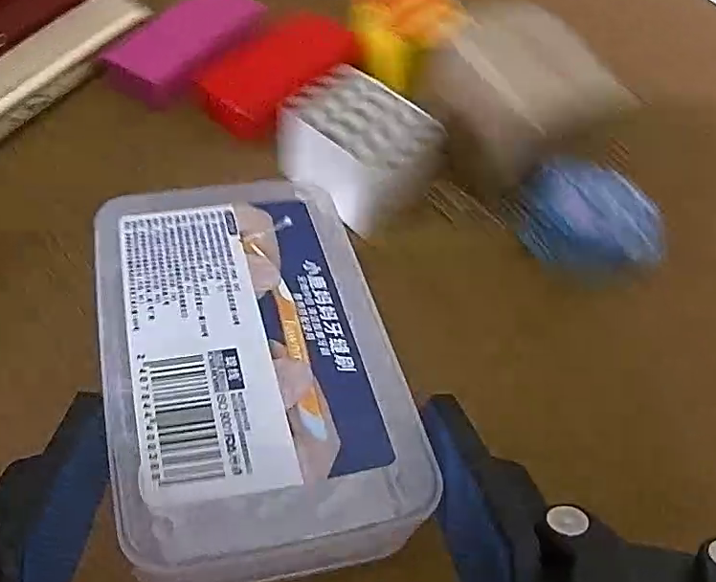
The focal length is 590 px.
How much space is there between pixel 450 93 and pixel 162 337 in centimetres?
12.0

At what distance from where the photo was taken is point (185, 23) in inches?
8.02

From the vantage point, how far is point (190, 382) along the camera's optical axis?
10.1 cm

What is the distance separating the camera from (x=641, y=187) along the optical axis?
0.20 metres

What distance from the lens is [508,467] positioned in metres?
0.09

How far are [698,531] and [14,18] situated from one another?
30.0 cm

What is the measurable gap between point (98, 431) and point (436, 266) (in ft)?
0.36

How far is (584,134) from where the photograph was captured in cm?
16.7

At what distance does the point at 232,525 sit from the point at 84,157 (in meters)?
0.14

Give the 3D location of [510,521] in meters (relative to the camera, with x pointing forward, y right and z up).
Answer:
(0.081, 0.023, -0.034)

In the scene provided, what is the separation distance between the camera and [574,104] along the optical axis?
15.9cm

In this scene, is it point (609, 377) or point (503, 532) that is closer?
point (503, 532)

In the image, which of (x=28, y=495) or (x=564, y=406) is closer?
(x=28, y=495)

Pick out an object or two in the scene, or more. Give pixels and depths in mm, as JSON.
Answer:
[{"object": "blue-and-white printed label", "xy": [251, 369], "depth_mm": 104}, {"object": "round brown wooden table", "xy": [701, 465], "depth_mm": 160}]

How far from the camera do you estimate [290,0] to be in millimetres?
247

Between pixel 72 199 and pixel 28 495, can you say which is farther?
pixel 72 199

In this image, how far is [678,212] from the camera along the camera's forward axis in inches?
7.66

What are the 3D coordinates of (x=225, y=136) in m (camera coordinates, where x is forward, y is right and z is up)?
(0.194, -0.045, 0.053)
